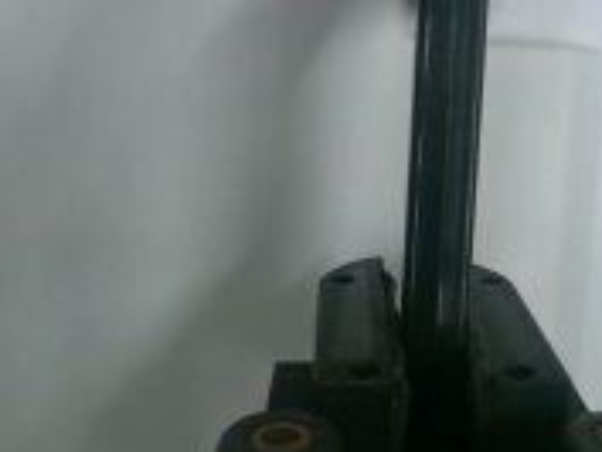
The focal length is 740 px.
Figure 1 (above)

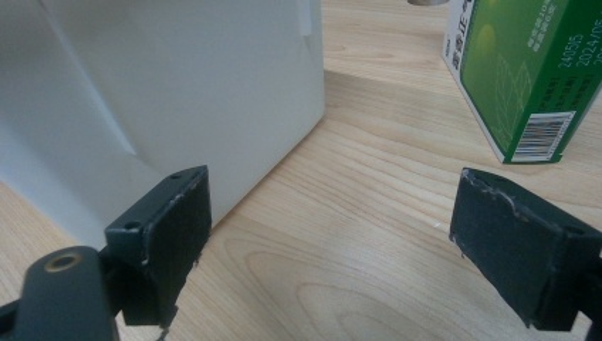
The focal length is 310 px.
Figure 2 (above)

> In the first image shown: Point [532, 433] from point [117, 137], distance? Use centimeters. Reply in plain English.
The distance of point [532, 433] from point [117, 137] is about 9.7cm.
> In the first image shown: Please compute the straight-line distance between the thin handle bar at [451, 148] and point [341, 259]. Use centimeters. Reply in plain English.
From the thin handle bar at [451, 148] to point [341, 259] it is 6.2cm.
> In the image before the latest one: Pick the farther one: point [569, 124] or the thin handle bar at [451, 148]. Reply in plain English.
As for point [569, 124] and the thin handle bar at [451, 148], the farther away is point [569, 124].
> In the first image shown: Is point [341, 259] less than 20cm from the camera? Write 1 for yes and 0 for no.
1
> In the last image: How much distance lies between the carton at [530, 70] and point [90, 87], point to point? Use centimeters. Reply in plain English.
The straight-line distance between the carton at [530, 70] and point [90, 87] is 17.5cm.
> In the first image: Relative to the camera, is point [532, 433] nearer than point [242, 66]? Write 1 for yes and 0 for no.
1
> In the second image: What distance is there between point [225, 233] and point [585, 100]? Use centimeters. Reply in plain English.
The distance separating point [225, 233] and point [585, 100] is roughly 18.1cm.
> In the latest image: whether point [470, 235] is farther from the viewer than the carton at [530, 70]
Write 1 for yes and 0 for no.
0
